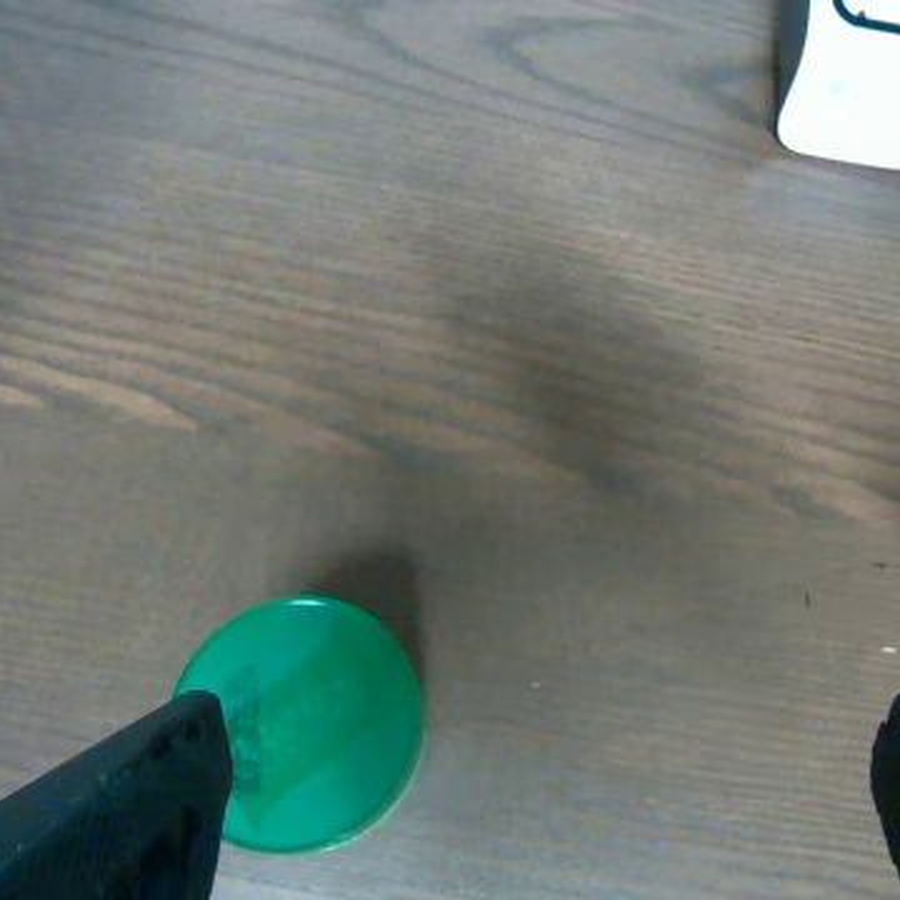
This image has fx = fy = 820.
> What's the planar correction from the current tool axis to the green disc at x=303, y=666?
The sideways and vertical offset from the gripper's axis to the green disc at x=303, y=666 is 6.3 centimetres left and 7.3 centimetres down.
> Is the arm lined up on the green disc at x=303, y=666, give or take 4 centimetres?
No
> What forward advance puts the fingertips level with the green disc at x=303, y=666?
The forward distance from the fingertips along the approach axis to the green disc at x=303, y=666 is 9.6 centimetres.
